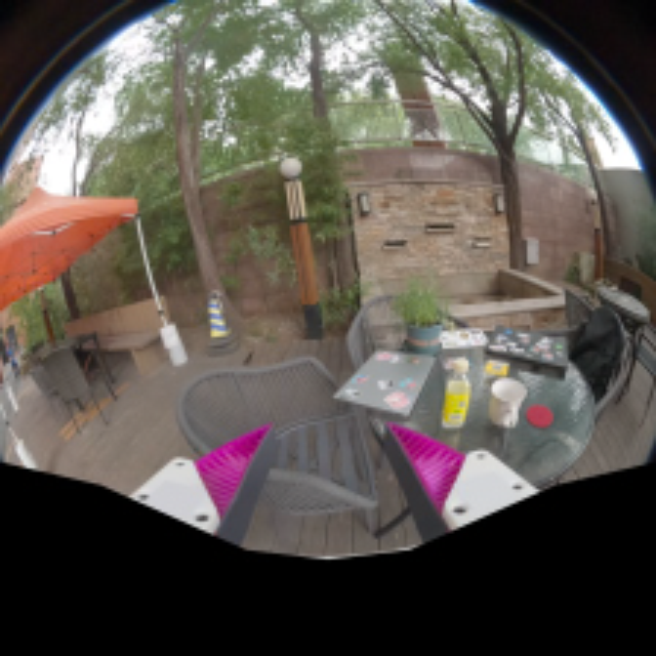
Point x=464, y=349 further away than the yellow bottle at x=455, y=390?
Yes

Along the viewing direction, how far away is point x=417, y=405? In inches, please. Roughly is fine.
25

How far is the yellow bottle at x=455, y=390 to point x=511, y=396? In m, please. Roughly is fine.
0.18

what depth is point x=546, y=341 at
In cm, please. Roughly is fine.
74

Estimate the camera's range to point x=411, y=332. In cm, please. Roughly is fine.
87

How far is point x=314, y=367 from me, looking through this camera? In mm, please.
1077

